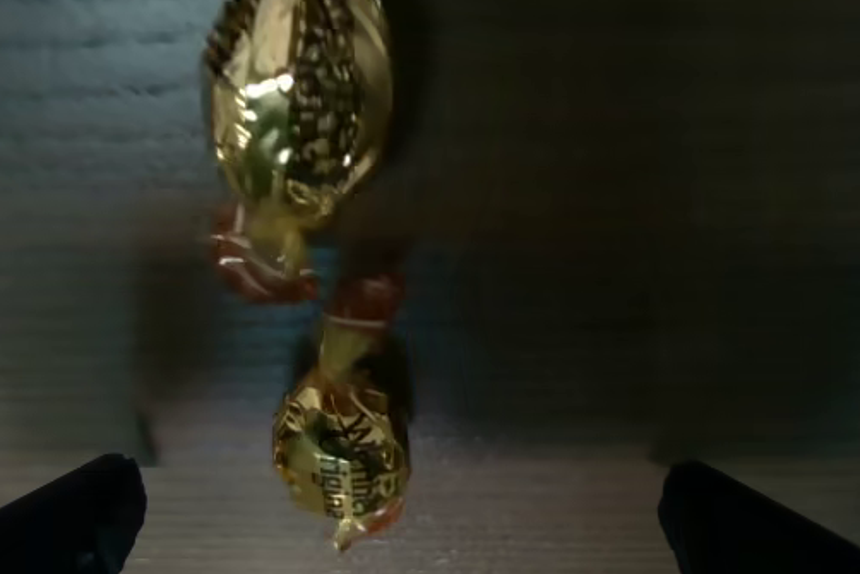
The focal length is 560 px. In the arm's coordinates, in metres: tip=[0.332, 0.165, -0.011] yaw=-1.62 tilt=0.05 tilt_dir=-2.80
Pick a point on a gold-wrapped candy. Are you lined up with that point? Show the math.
Gold-wrapped candy: pixel (338, 437)
Spot straight below the gripper: (407, 460)
Error right in the image ≈ -0.011 m
Error up in the image ≈ 0.014 m
Image right, in the arm's axes = (cos(yaw), sin(yaw)) = (cos(-1.62), sin(-1.62)) = (-0.049, -0.999)
Image up, in the arm's axes = (-sin(yaw), cos(yaw)) = (0.999, -0.049)
Move = error right * image right + error up * image up = -0.011 * (-0.049, -0.999) + 0.014 * (0.999, -0.049) = (0.015, 0.010) m
Goal = tip + move = (0.332, 0.165) + (0.015, 0.010) = (0.347, 0.175) m
Length of the move = sqrt(0.015^2 + 0.010^2) = 0.018 m
Lined up (within 0.02 m)? 0.018 < 0.02, so yes
